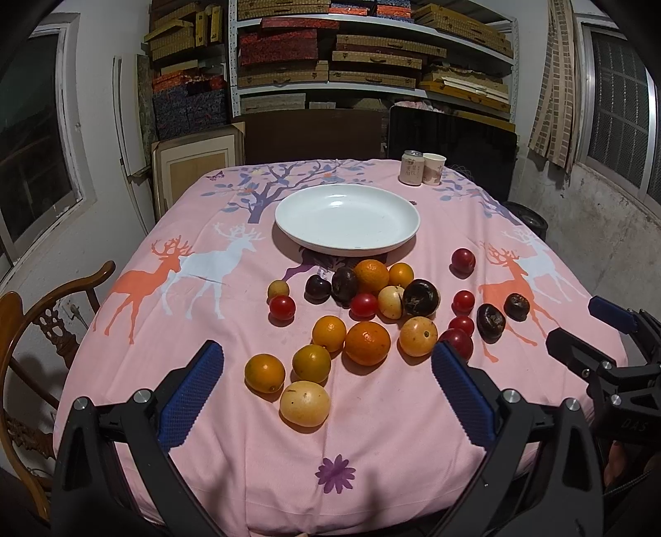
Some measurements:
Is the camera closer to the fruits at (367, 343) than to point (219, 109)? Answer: yes
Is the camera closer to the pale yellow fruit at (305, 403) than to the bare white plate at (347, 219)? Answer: yes
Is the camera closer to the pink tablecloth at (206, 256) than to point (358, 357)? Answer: no
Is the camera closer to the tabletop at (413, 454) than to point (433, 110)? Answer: yes
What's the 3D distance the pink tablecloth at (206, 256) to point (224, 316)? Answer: 5.5 in or so.
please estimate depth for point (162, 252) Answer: About 14.9 in from the camera.
